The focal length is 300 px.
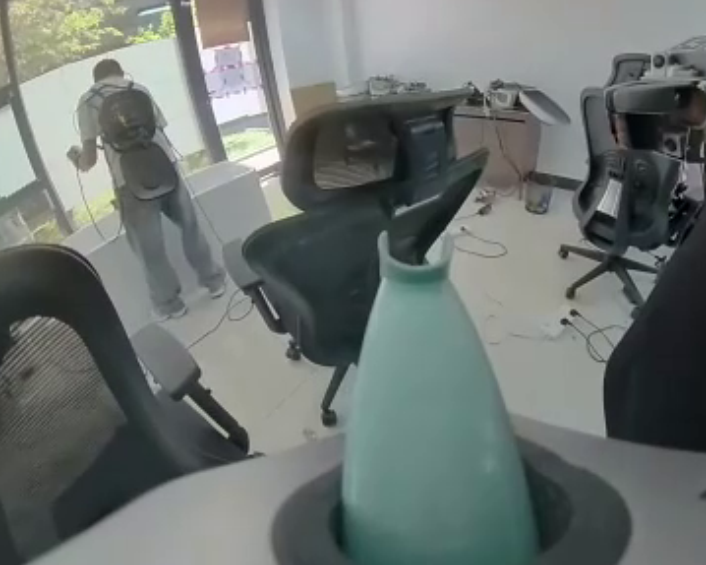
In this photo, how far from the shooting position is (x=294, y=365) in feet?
5.818

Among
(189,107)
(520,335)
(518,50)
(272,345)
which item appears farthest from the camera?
(189,107)

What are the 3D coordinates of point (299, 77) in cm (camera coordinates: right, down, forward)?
(-96.0, -296.6, 396.3)

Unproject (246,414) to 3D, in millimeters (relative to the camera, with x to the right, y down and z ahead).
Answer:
(-590, 699, 1606)

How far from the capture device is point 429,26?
2899mm

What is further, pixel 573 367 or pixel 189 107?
pixel 189 107

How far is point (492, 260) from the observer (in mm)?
2017

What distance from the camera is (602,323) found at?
133.5 cm

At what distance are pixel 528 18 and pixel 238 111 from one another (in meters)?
3.963

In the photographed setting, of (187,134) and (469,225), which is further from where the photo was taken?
(187,134)

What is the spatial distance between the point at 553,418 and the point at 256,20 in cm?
552.9

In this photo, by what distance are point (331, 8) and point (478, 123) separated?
318.9 centimetres

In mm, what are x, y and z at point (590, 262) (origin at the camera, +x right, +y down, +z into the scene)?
(1744, -112, 1725)

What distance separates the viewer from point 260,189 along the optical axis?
8.861 ft

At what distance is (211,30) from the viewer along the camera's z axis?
328.8 centimetres

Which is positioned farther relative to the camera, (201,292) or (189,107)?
(189,107)

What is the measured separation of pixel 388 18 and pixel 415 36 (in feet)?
1.770

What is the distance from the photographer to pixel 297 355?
1800 millimetres

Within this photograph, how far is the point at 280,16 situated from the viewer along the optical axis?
339.0cm

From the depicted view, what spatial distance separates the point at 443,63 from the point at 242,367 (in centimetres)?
389.8

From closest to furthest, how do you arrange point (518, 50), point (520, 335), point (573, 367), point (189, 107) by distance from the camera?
1. point (573, 367)
2. point (520, 335)
3. point (518, 50)
4. point (189, 107)

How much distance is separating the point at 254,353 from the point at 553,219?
2.663 meters

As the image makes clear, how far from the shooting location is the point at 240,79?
3.798 m
